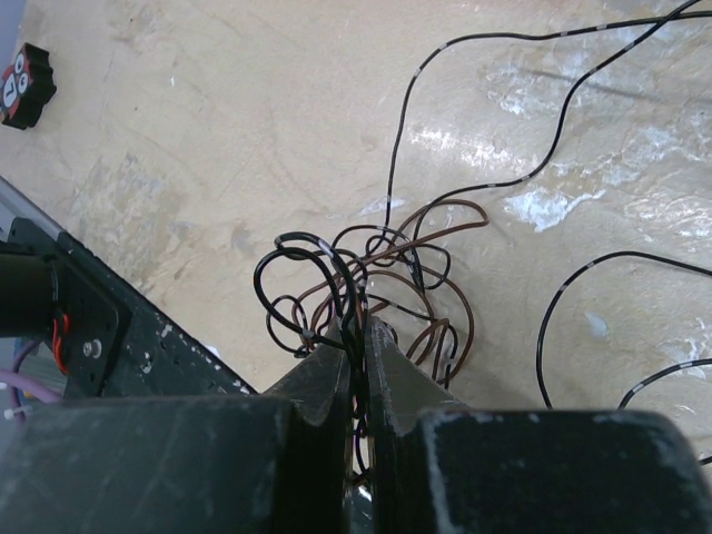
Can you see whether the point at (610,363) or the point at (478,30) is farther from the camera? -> The point at (478,30)
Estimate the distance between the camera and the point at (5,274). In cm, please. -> 30.0 centimetres
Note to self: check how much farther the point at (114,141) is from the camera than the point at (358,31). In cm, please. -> 11.6 centimetres
